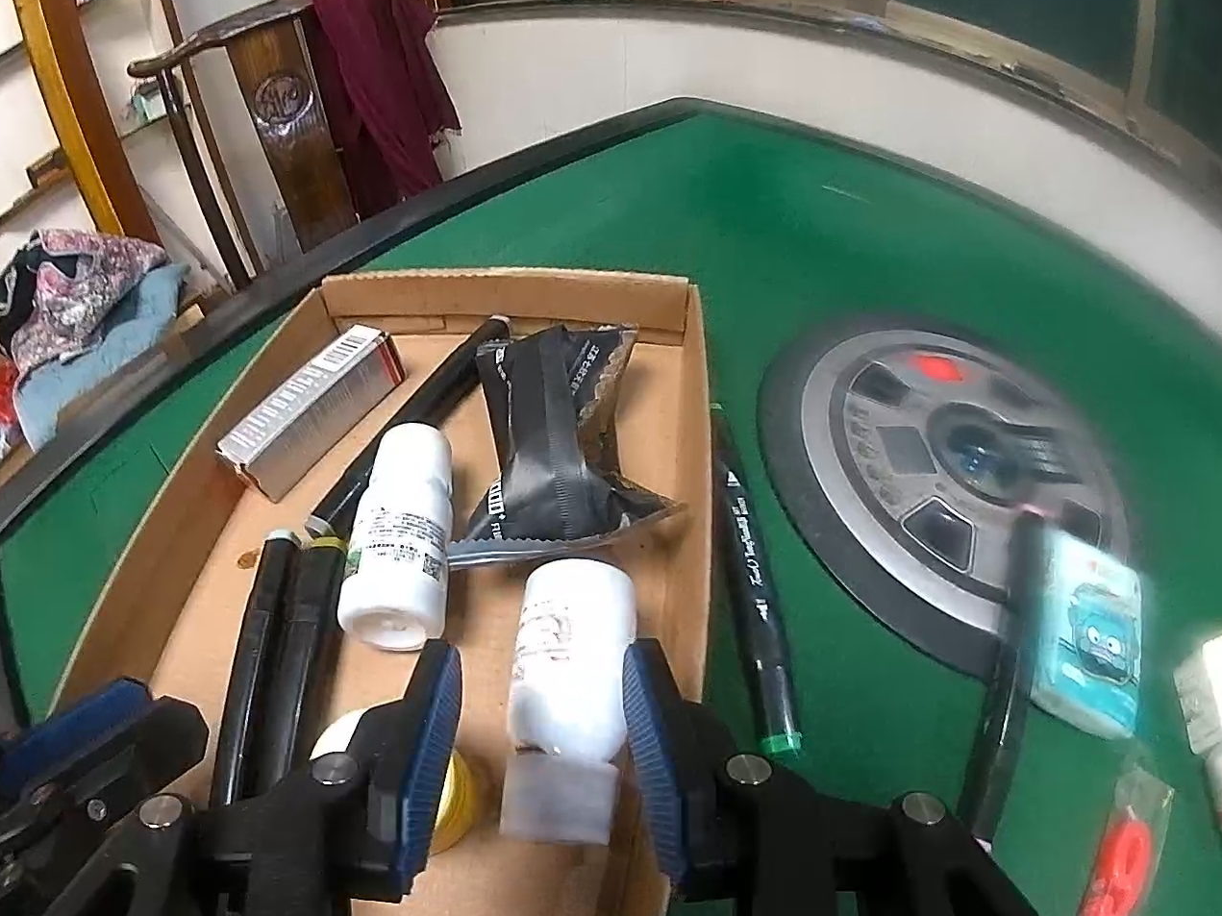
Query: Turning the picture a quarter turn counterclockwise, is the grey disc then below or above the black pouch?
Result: Above
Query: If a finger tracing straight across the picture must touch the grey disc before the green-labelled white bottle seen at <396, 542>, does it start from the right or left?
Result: Right
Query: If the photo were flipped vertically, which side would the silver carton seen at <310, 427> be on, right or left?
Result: Left
